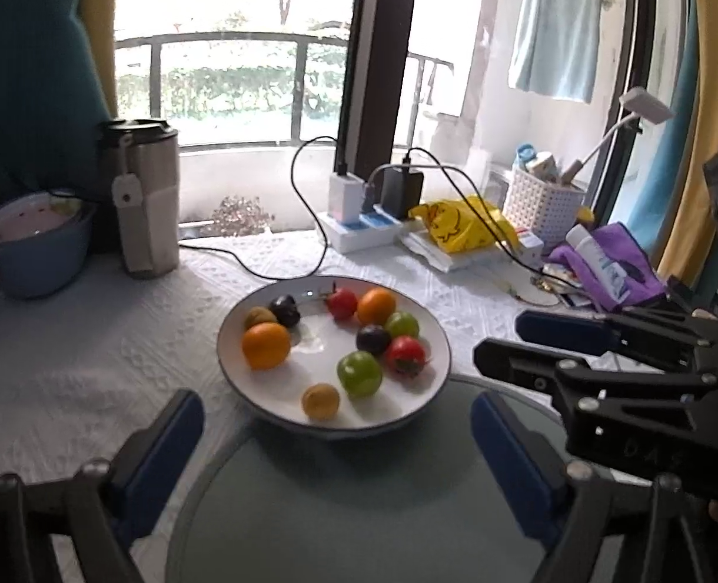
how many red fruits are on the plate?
there are two red ones on the plate.
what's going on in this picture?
a plate of small colorful fruits sits on a cloth-covered table by a window, with black gripper arms reaching in and chargers, a basket and other odds and ends behind it.
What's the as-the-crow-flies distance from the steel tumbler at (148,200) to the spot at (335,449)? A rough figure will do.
27 centimeters or so.
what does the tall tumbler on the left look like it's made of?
it looks like it's made of stainless steel with a dark lid.
